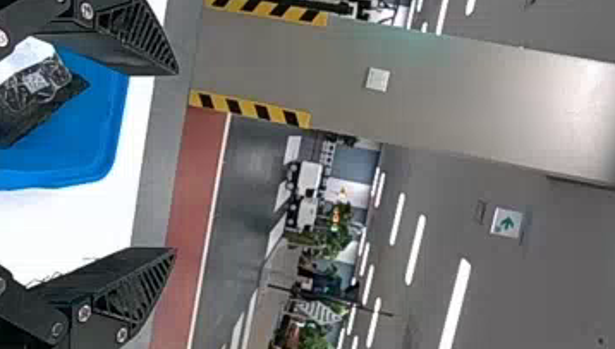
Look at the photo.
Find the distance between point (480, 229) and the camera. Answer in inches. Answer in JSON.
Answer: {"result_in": 158.8}
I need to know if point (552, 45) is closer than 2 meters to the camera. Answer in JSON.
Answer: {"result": false}
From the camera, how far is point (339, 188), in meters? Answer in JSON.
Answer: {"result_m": 14.749}
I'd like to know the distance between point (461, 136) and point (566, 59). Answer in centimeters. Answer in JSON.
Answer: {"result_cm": 72.1}
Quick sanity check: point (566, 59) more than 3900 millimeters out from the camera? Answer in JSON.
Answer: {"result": false}
